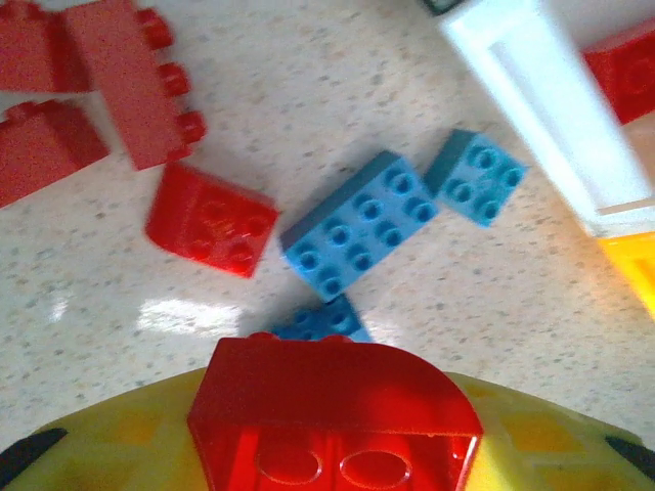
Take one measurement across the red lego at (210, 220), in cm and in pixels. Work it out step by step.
True size ~ 4.7 cm
Endpoints: (154, 198), (265, 242)
Size in pixels = sqrt((265 - 154)**2 + (242 - 198)**2) = 119 px
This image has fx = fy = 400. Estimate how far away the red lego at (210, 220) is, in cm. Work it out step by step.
Depth = focal length * true size / size in pixels = 400 * 4.7 / 119 = 15.8 cm
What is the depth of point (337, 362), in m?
0.08
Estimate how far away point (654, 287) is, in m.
0.19
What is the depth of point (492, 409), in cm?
7.0
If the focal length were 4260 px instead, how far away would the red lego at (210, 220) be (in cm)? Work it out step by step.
Depth = focal length * true size / size in pixels = 4260 * 4.7 / 119 = 168.3 cm
